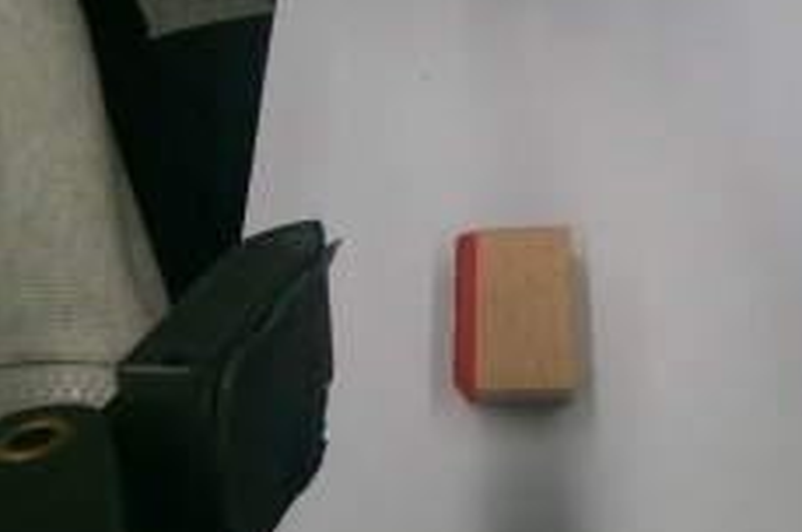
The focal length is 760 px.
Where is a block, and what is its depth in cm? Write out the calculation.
Position in the image: (513, 264)
Endpoints: (516, 229), (516, 400)
Span in the image = 400 - 229 = 171 px
True span ≈ 3.6 cm
Depth = focal length × true span / span in the image = 760 × 3.6 / 171 = 16.0 cm
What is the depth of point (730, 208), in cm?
18.1
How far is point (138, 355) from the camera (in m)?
0.07
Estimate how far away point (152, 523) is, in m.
0.07
